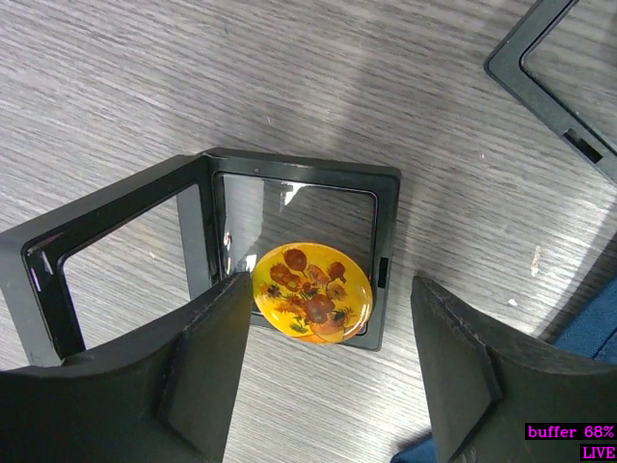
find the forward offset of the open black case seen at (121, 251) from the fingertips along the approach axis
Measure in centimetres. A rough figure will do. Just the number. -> 3
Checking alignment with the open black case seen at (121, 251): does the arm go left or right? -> left
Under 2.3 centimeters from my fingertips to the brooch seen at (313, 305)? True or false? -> true
